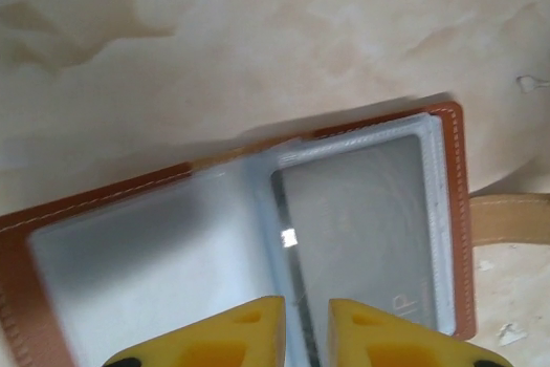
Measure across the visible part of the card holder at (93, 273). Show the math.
Physical span ≈ 16.6 cm
Edges: (9, 346), (467, 220)
Span in pixels = √((467 − 9)² + (346 − 220)²) = 475 px
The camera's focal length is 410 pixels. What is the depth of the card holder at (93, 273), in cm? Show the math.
Depth = focal length × physical span ÷ span in pixels = 410 × 16.6 ÷ 475 = 14.3 cm
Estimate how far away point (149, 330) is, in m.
0.14
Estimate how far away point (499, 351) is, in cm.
19.4
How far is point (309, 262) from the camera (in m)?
0.14
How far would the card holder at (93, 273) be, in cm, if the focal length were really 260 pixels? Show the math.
Depth = focal length × physical span ÷ span in pixels = 260 × 16.6 ÷ 475 = 9.1 cm
